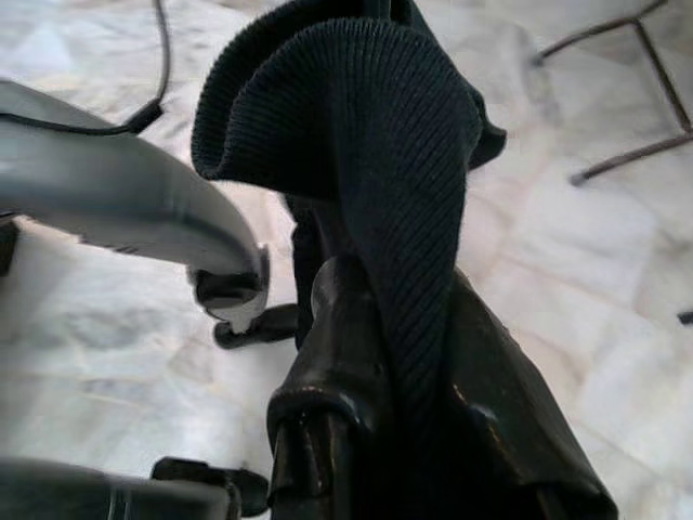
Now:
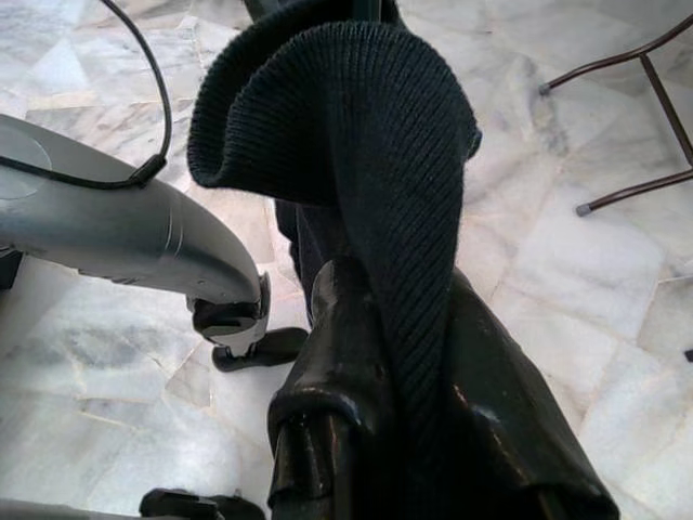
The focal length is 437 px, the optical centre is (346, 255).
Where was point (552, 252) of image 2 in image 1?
[548, 222]
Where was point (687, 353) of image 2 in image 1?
[680, 316]
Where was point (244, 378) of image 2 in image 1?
[245, 355]
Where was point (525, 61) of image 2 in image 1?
[518, 31]
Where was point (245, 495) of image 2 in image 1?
[252, 467]
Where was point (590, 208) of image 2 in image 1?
[584, 177]
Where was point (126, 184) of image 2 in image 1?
moved
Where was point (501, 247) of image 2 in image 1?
[497, 218]
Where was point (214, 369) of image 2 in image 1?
[216, 347]
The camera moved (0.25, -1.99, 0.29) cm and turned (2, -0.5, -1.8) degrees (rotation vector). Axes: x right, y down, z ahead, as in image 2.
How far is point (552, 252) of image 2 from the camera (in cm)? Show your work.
Match in image 1: (548, 222)
Lens distortion: small
Corrected for the turn = (548, 222) rotated by (-2, 0.5, 1.8) degrees = (553, 244)
Disparity in y = 244 - 252 = -8 px, too small to triangulate
Estimated depth ≈ 97.9 cm
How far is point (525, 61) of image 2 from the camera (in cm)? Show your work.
Match in image 1: (518, 31)
Lens distortion: small
Corrected for the turn = (518, 31) rotated by (-2, 0.5, 1.8) degrees = (526, 55)
Disparity in y = 55 - 61 = -6 px, too small to triangulate
Estimated depth ≈ 127.1 cm
